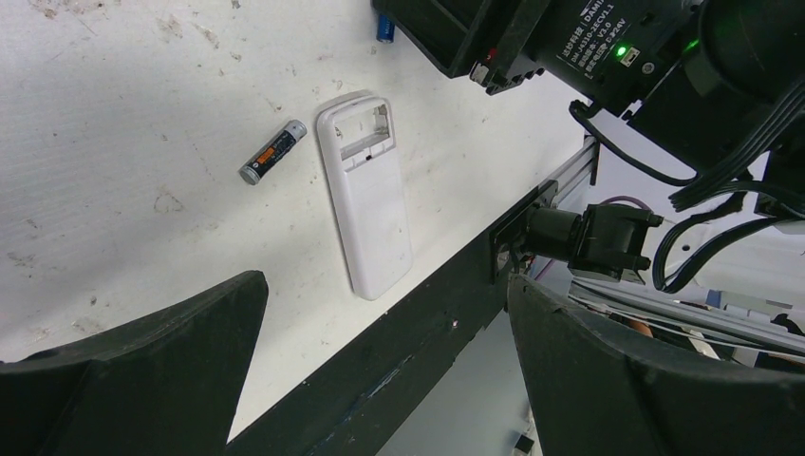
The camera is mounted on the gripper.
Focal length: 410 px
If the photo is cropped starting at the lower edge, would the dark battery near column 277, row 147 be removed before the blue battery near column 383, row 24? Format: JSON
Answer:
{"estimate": "yes"}
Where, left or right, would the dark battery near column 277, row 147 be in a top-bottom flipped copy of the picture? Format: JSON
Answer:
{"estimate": "left"}
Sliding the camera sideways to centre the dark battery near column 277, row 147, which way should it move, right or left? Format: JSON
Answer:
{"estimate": "left"}
